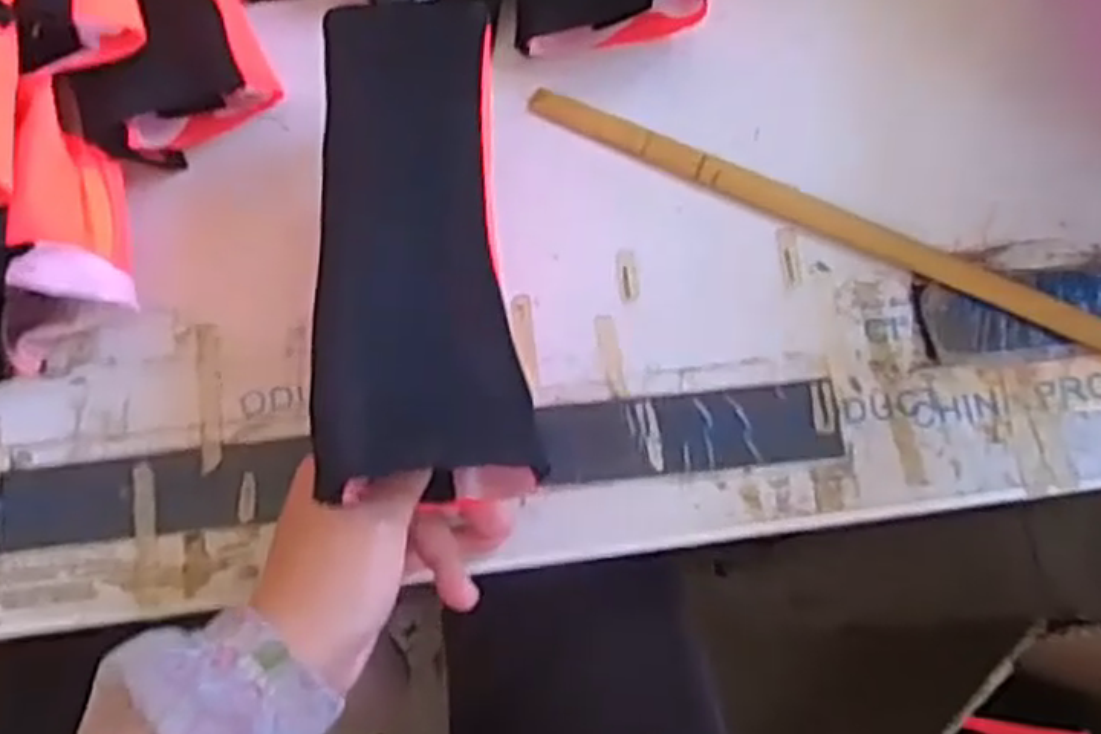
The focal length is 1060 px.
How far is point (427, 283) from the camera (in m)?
0.436
